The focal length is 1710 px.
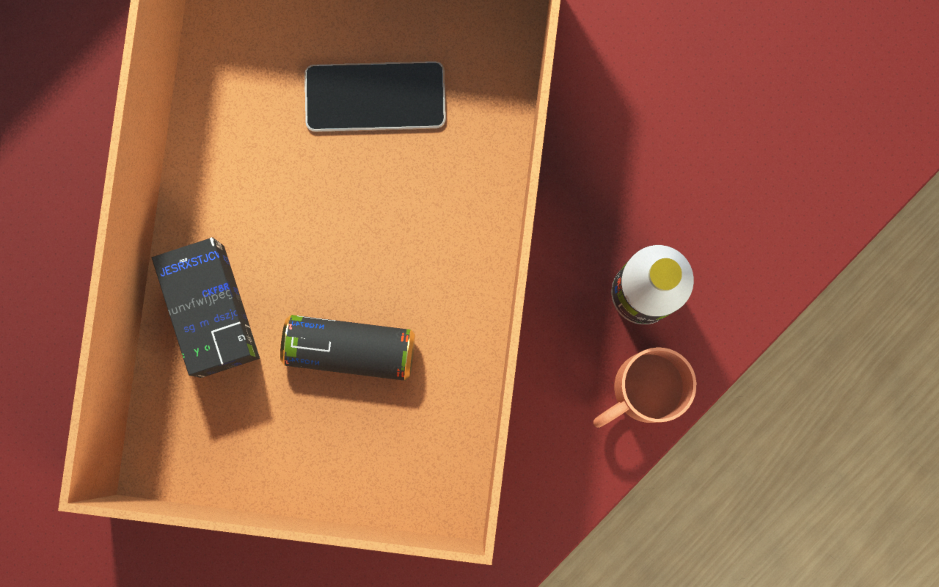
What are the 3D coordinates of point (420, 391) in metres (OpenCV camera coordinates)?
(-0.051, 0.103, 1.795)

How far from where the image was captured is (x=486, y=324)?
1.801 meters

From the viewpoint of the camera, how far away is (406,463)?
178.9 cm

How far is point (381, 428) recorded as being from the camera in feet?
5.880

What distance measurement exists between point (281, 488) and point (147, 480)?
0.140m

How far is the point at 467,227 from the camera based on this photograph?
1809 mm

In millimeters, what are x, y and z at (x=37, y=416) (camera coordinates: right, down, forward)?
(-452, 129, 1797)

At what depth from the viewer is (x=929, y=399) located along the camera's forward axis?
8.590ft

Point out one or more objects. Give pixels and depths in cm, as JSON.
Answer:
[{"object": "box", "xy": [205, 307], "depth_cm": 172.1}, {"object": "mug", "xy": [652, 387], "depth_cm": 179.4}]

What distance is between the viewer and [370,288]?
5.919ft

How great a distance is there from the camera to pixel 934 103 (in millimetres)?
1822

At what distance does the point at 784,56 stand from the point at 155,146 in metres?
0.669

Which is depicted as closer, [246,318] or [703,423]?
[246,318]

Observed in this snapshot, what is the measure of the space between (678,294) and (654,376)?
18.0 cm

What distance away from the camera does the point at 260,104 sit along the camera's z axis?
1820mm

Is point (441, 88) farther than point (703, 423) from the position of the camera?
No

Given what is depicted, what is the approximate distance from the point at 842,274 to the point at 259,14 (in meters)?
1.165
